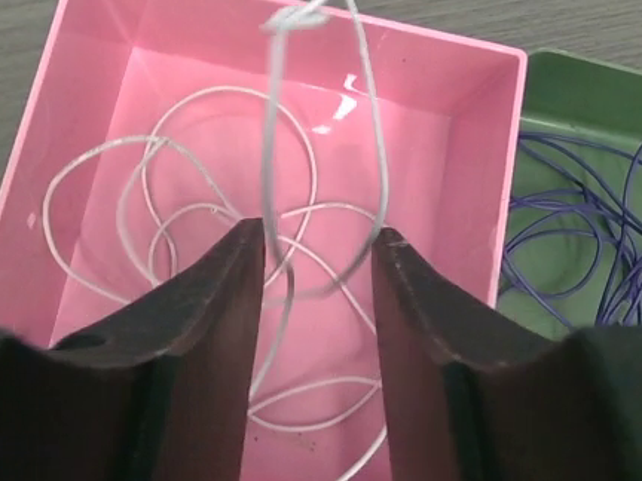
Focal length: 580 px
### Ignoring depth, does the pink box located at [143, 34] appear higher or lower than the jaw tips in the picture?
higher

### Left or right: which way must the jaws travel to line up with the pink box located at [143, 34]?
left

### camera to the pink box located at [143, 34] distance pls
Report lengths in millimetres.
231 millimetres

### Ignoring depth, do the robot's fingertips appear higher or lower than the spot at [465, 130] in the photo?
lower

